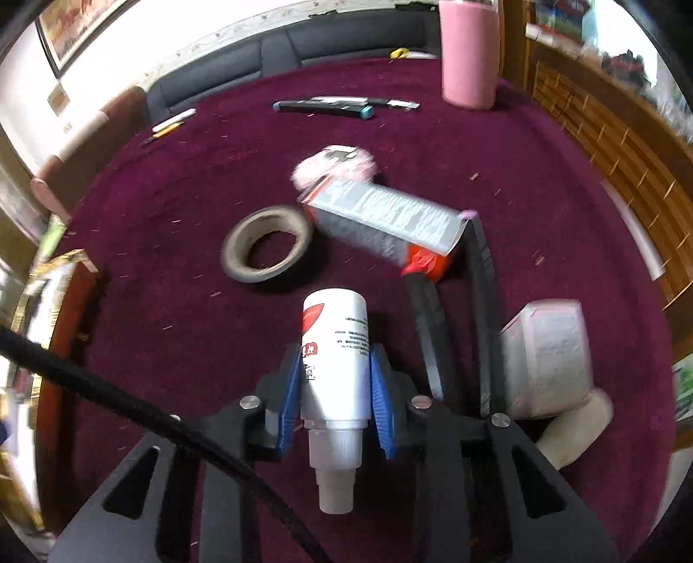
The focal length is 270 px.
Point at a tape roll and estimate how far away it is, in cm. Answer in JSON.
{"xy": [277, 218], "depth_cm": 17.0}
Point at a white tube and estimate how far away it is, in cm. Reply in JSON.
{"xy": [335, 389], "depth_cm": 9.7}
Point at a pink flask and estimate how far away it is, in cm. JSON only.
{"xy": [460, 86], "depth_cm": 21.9}
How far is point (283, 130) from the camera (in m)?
0.268
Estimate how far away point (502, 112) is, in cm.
22.3
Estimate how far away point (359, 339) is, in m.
0.109
